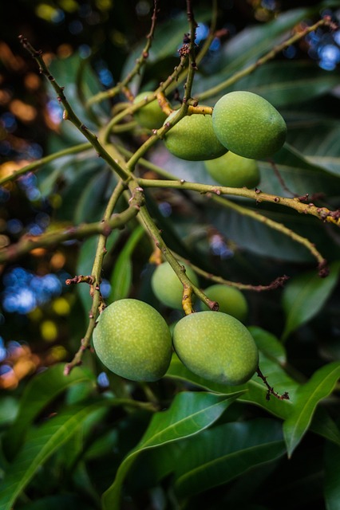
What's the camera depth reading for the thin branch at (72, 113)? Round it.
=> 25 inches
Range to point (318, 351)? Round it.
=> 43 inches
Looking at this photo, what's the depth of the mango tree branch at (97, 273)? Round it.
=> 25 inches
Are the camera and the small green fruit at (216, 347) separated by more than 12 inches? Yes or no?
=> Yes
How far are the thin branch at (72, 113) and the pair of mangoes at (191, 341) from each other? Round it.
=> 8 inches
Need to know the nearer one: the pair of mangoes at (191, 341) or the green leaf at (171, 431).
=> The pair of mangoes
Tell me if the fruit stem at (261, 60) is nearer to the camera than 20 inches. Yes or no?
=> No
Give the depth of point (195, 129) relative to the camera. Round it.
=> 27 inches
